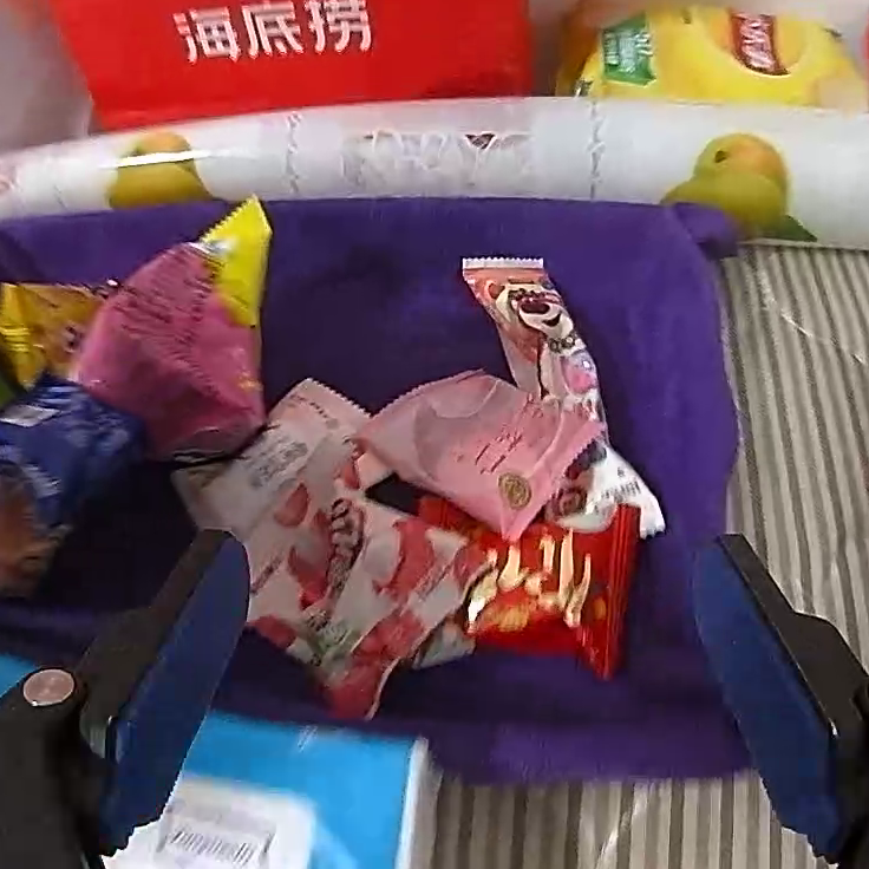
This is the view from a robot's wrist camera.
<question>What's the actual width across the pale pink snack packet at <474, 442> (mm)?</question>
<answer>42 millimeters or so.</answer>
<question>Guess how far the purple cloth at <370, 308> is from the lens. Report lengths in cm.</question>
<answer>About 29.9 centimeters.</answer>
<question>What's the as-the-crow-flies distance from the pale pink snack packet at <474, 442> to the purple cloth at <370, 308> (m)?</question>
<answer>Approximately 0.094 meters.</answer>
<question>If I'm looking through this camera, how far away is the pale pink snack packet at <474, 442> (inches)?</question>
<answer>About 9.0 inches from the camera.</answer>
